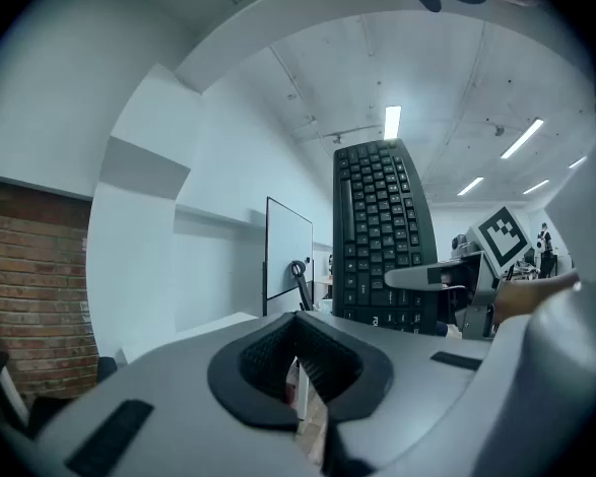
### In three-dimensional space, how far apart are point column 148, row 211 and point column 188, row 318 in metres?
~0.538 m

### Is a keyboard in the frame? Answer yes or no.
Yes.

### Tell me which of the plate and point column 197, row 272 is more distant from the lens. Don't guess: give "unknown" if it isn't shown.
unknown

